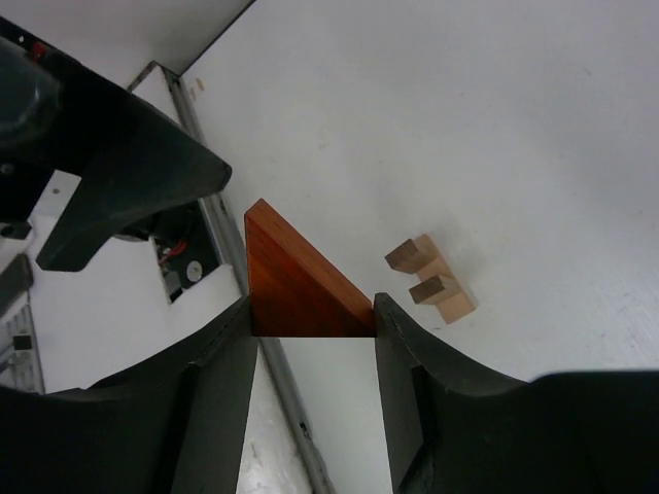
Which has the larger distance to the camera, point 158,53 or the orange triangular block located at 299,278? Point 158,53.
Next: point 480,306 or point 417,360, which is closer to the camera? Point 417,360.
Along the viewing direction, how far away is point 508,346 in cm? 37.5 cm.
hey which is further back, point 132,210 or point 524,252 Point 524,252.
What's the camera depth reading for point 410,241 in cm? 35.8 cm.
